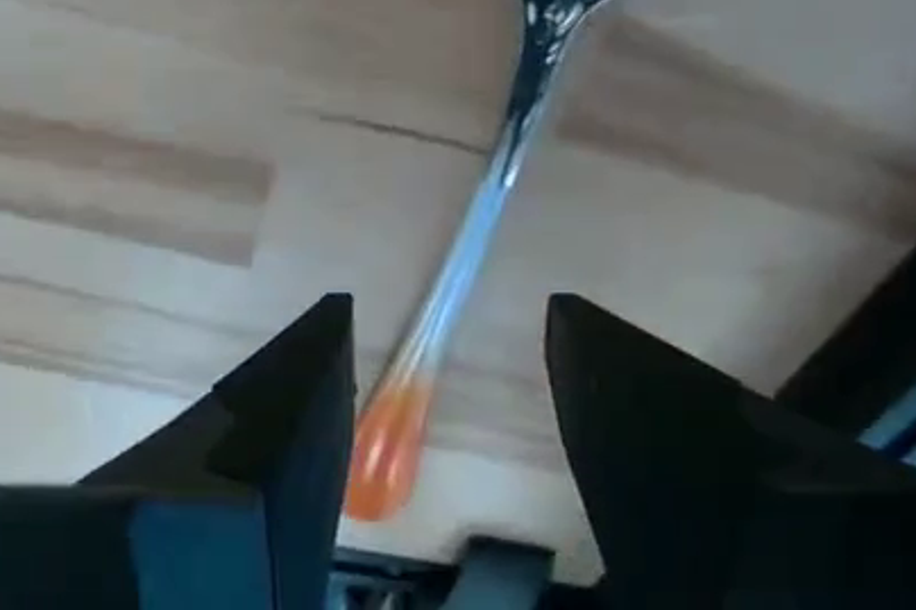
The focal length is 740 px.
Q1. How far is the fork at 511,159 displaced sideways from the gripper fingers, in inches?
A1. Right by 0.5 inches.

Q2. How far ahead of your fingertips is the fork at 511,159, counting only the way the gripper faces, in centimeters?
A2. 2.9 centimeters.

